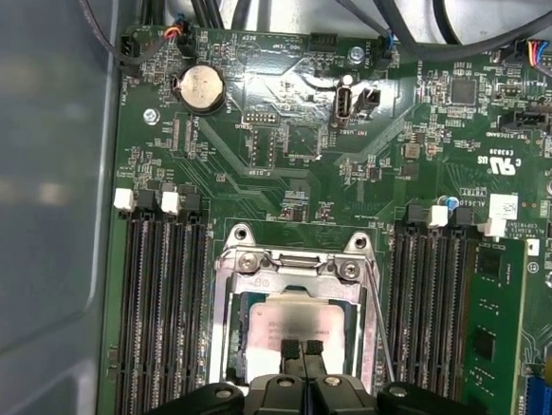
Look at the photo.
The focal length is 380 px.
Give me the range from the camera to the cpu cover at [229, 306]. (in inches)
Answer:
6.8 inches
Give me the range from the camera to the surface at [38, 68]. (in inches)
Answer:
5.0 inches
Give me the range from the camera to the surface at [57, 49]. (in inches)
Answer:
5.3 inches
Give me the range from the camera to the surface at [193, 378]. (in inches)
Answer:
6.9 inches
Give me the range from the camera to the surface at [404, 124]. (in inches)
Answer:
6.9 inches
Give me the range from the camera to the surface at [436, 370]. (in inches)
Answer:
6.7 inches
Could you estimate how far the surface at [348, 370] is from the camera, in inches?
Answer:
6.6 inches
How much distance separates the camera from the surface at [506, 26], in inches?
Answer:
7.4 inches
